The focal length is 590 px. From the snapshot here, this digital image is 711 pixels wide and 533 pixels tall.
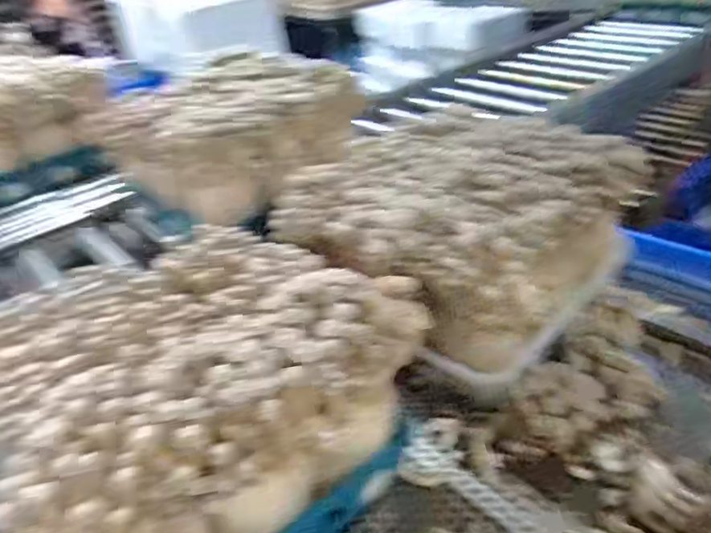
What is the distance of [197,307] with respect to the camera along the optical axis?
29.79 inches

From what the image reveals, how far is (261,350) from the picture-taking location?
2.019ft

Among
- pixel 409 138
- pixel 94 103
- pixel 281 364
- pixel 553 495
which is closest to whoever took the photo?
pixel 281 364

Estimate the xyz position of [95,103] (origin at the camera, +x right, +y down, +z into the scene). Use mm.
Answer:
(-771, -484, 1747)

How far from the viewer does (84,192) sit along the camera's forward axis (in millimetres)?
1792

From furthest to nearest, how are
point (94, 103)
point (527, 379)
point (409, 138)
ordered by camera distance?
point (94, 103) > point (409, 138) > point (527, 379)

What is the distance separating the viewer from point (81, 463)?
0.503m

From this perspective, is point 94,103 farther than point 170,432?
Yes

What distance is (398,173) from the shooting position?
1045 millimetres

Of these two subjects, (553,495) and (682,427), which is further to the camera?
(682,427)

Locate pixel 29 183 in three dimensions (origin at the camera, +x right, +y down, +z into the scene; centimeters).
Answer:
(-100.7, -25.7, 182.1)

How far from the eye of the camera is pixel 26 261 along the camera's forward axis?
1.341 meters

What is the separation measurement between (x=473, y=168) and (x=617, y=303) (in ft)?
1.151

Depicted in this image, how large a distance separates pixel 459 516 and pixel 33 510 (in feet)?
1.668

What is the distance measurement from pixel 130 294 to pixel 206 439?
1.028 ft

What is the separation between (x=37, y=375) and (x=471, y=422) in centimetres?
57.5

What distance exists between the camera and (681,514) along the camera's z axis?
71.9 centimetres

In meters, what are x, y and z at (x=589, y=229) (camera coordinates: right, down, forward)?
(0.372, -0.060, 0.939)

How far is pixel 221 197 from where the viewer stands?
1226mm

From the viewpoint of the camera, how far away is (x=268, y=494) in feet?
2.141

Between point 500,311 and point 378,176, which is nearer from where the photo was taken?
point 500,311

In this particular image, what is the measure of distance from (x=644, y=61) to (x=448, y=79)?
0.811 meters

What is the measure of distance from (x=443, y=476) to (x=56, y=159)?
61.69 inches
